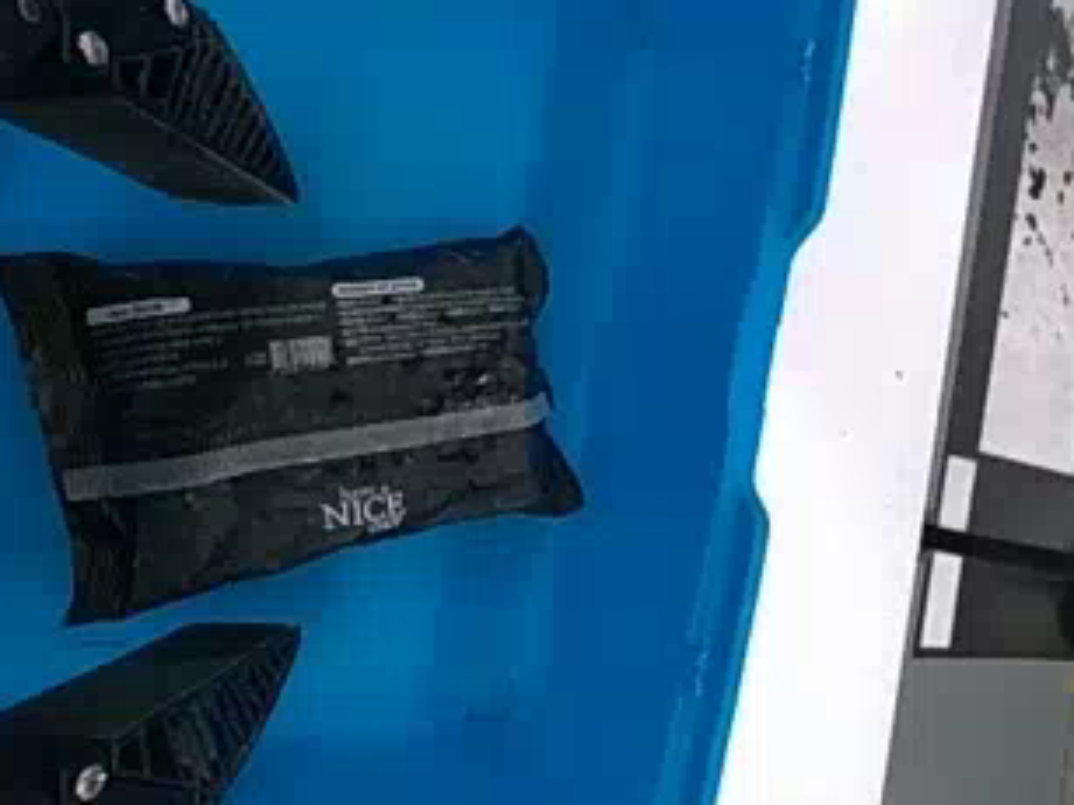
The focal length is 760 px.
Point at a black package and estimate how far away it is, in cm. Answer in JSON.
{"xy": [309, 407], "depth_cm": 19.9}
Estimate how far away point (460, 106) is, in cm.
24.3
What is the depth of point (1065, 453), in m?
1.84
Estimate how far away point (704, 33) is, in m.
0.26
